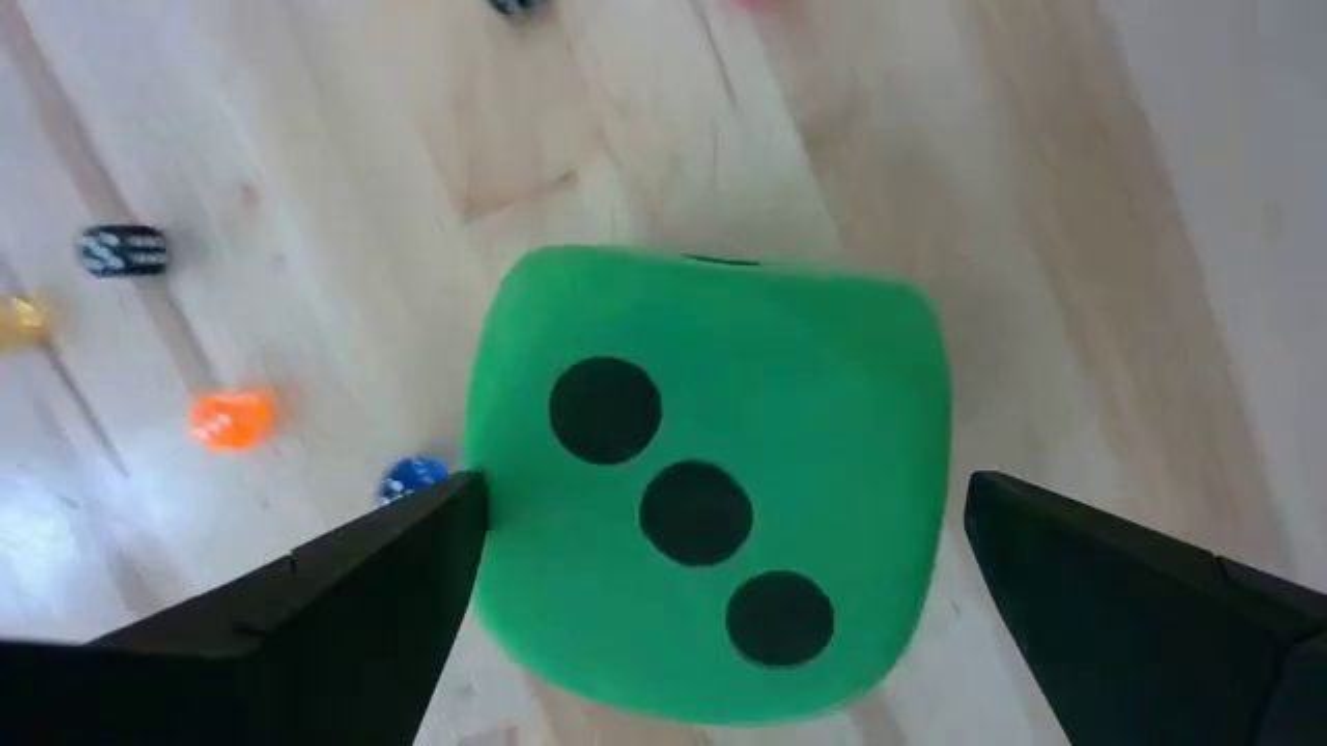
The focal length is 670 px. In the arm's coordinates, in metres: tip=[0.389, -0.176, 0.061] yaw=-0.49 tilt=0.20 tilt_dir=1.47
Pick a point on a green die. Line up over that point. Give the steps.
Green die: at (706, 488)
Where the gripper would land: (731, 496)
Offset right in the image ~ -0.004 m
Offset up in the image ~ 0.003 m
Image right, in the arm's axes = (cos(yaw), sin(yaw)) = (cos(-0.49), sin(-0.49)) = (0.882, -0.471)
Image up, in the arm's axes = (-sin(yaw), cos(yaw)) = (0.471, 0.882)
Move = offset right * image right + offset up * image up = -0.004 * (0.882, -0.471) + 0.003 * (0.471, 0.882) = (-0.002, 0.005) m
New position = tip + move = (0.389, -0.176) + (-0.002, 0.005) = (0.387, -0.171) m
Length of the move = sqrt((-0.002)**2 + 0.005**2) = 0.005 m
Lined up to begin with (within 0.02 m)? 0.005 < 0.02, so yes
